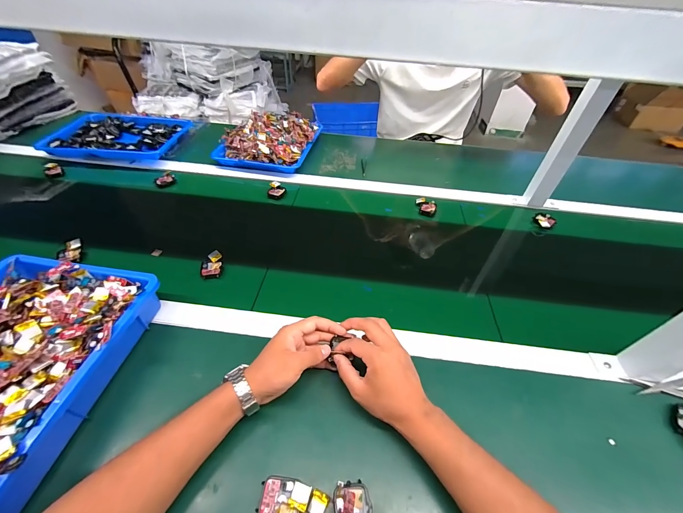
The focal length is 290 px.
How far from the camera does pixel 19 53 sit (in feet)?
2.64

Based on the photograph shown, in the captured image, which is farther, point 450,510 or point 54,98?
point 54,98

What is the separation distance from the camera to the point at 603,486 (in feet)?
1.11

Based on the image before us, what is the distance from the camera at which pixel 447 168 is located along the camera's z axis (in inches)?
41.61

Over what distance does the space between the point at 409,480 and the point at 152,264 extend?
54.7 cm

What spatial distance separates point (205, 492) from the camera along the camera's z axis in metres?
0.31

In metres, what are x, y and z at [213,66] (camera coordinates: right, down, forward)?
(-0.580, -0.857, 1.325)

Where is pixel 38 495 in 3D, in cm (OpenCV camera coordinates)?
(-31.8, 25.1, 30.8)

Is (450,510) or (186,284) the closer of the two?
(450,510)

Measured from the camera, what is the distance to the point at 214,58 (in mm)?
1319

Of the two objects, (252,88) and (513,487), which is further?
(252,88)

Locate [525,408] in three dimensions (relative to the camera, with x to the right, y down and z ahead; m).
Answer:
(0.249, 0.205, 0.396)

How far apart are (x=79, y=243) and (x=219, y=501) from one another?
1.691ft

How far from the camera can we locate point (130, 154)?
76.1 cm

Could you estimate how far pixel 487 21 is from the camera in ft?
0.66

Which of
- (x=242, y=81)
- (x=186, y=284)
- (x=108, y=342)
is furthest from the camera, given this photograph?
(x=242, y=81)

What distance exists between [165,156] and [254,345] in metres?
0.64

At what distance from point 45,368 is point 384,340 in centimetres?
39.7

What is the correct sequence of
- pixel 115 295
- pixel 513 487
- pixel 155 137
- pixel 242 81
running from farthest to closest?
1. pixel 242 81
2. pixel 155 137
3. pixel 115 295
4. pixel 513 487

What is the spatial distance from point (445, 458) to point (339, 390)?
0.483 ft

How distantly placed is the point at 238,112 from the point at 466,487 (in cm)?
157.9

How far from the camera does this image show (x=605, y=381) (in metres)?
0.41

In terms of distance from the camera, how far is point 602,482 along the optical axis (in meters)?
0.34
